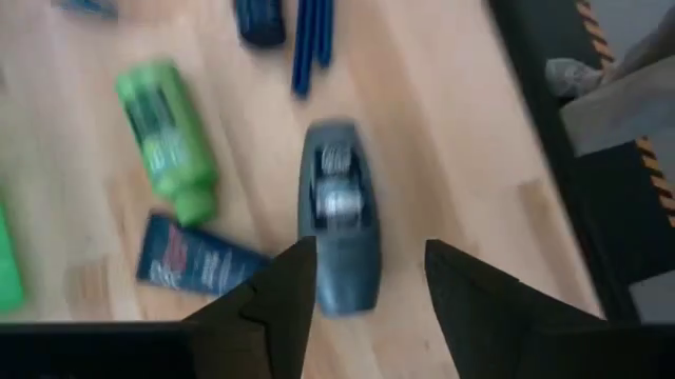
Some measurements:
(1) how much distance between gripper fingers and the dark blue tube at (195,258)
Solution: 13.6 cm.
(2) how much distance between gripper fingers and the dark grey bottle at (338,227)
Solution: 6.9 cm.
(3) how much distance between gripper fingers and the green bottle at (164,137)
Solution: 15.2 cm.
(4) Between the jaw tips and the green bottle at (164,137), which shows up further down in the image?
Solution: The jaw tips.
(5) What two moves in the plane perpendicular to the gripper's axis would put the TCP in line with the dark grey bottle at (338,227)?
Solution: Left 1.2 cm, then down 2.3 cm.
